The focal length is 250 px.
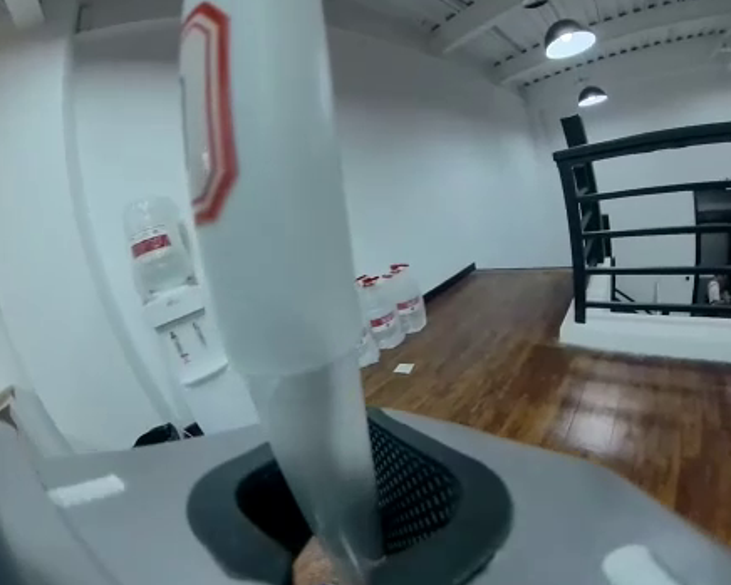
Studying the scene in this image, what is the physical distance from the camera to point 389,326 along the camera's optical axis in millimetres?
1742

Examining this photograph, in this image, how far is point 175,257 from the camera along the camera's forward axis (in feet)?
3.325

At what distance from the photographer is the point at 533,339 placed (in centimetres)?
132.2

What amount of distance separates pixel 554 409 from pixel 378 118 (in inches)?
92.47

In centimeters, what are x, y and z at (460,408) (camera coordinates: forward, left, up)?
(105.3, -42.6, -52.2)

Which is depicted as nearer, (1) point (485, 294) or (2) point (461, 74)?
(1) point (485, 294)

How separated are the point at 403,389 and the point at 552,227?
514.9 centimetres

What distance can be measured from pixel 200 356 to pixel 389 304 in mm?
1218

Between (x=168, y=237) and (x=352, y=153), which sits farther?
(x=352, y=153)

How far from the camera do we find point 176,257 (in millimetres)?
1021

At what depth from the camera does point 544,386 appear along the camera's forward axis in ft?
3.215

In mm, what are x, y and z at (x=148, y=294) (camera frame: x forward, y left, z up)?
(976, 1026, -16)

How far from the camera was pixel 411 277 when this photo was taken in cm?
191.3

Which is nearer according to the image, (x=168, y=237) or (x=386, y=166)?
(x=168, y=237)

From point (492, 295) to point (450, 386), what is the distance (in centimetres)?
117.2

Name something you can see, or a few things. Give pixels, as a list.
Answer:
- white broom handle (275,196)

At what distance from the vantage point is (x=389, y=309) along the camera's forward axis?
5.812 feet

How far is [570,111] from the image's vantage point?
3.470m
